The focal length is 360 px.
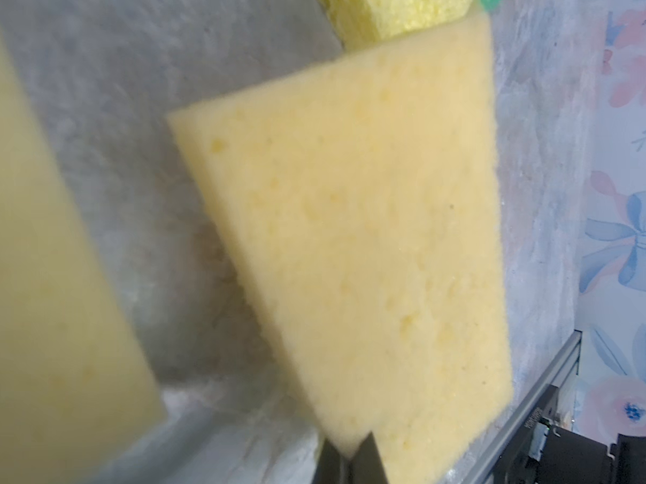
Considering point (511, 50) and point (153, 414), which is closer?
point (153, 414)

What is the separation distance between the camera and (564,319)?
1.534ft

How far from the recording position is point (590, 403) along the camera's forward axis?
0.585 metres

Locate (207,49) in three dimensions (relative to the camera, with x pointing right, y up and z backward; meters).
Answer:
(-0.028, 0.043, -0.089)

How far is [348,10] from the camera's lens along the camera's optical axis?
0.110 m

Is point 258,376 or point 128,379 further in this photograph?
point 258,376

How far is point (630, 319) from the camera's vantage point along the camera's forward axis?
21.04 inches

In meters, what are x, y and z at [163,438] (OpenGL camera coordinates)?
(-0.039, -0.045, -0.091)

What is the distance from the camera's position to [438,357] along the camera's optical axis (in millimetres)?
97

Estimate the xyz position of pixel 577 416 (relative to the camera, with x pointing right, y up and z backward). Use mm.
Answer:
(446, -285, -596)

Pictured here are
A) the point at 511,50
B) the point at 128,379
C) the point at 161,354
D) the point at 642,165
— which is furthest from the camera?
the point at 642,165

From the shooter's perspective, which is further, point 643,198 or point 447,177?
point 643,198

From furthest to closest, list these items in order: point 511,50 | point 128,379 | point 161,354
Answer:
point 511,50, point 161,354, point 128,379

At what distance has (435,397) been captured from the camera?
10.0cm

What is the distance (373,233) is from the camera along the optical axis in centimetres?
7.6

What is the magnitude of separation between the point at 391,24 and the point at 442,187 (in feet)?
0.201

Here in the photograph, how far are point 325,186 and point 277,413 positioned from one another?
7.9cm

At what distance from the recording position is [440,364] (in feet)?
0.322

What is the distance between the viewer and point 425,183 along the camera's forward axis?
0.081 meters

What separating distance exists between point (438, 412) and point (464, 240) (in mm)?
48

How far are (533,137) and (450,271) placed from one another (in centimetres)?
25.5

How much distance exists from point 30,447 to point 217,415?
0.049m

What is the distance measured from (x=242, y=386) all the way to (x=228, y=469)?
0.022 metres
